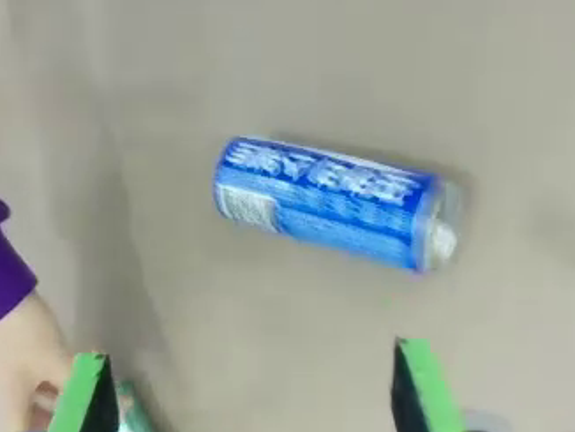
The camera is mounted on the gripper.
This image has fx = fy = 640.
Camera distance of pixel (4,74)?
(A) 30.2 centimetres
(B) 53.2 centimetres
B
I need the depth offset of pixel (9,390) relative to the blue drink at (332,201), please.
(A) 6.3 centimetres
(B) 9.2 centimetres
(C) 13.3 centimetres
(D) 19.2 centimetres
A
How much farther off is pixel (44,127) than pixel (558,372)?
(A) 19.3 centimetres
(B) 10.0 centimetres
A
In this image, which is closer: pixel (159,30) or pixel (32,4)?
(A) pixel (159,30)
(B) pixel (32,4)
A
